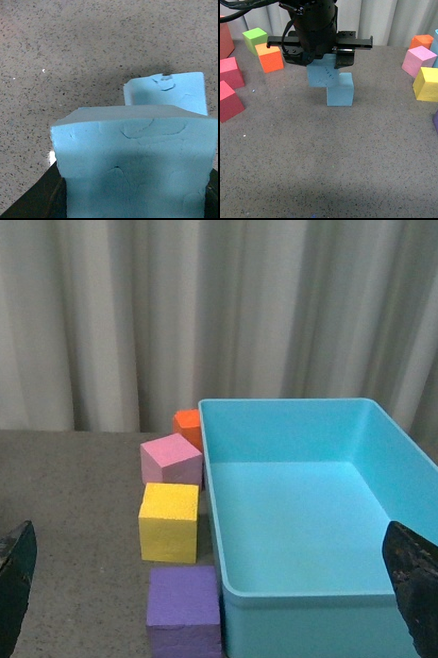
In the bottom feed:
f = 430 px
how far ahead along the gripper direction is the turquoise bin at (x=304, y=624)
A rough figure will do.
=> About 0.13 meters.
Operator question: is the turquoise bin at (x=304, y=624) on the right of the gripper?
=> Yes.
